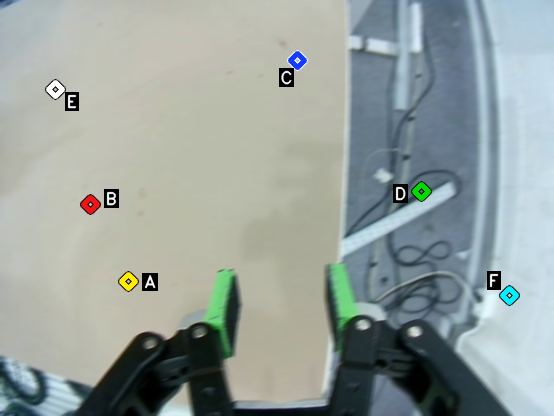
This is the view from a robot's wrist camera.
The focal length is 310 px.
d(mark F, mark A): 144.2 cm
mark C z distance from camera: 31.4 cm
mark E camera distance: 30.6 cm
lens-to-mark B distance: 32.6 cm
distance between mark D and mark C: 112.4 cm
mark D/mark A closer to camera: mark A
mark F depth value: 108.5 cm
